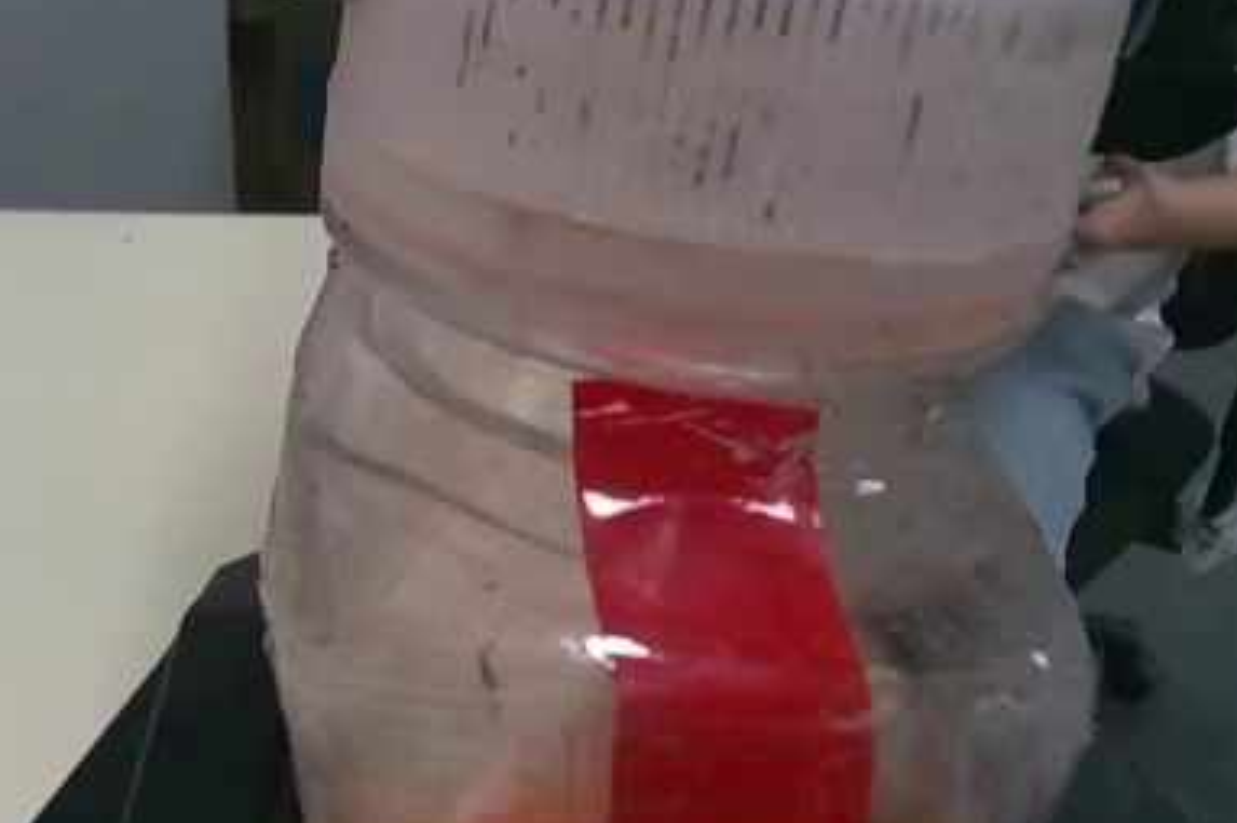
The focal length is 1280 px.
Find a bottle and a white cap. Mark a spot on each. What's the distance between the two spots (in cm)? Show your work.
Bottle: pixel (684, 669), depth ~ 5.6 cm
White cap: pixel (739, 140), depth ~ 5.5 cm
Gap across the image ~ 2.3 cm
Depth gap = 5.6 - 5.5 = 0.1 cm
Total distance = sqrt(gap across the image**2 + depth gap**2) = sqrt(2.3**2 + 0.1**2) = 2.3 cm
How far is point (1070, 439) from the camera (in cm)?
94.2
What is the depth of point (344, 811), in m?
0.06
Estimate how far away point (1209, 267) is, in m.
0.94
